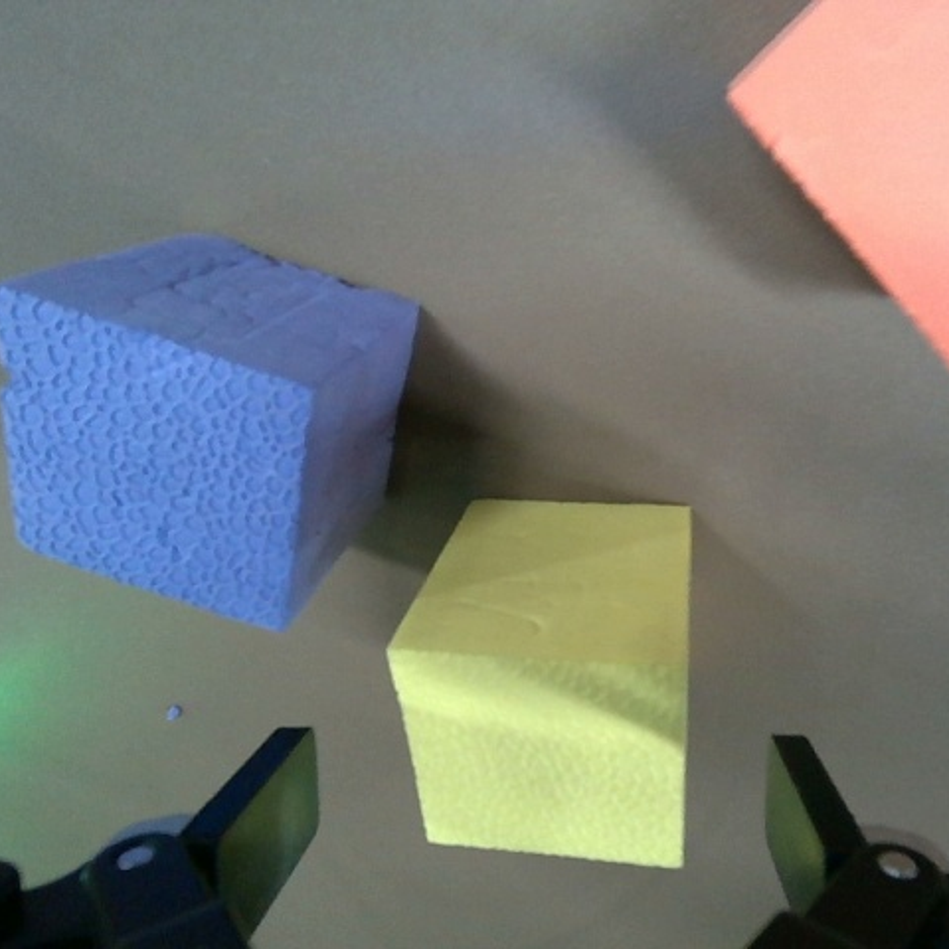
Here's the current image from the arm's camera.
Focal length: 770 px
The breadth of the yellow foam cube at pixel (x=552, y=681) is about 60 millimetres.
